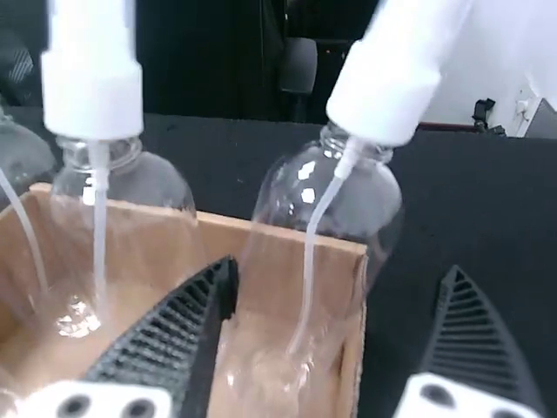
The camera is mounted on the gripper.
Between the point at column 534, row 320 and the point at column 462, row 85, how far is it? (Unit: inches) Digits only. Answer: 57.5
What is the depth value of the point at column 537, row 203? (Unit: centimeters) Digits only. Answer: 22.4
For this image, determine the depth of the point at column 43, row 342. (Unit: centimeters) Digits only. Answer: 17.2
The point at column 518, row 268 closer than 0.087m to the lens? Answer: No.
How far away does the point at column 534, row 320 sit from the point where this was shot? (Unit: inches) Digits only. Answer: 6.8
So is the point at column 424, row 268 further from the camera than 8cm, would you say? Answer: Yes.
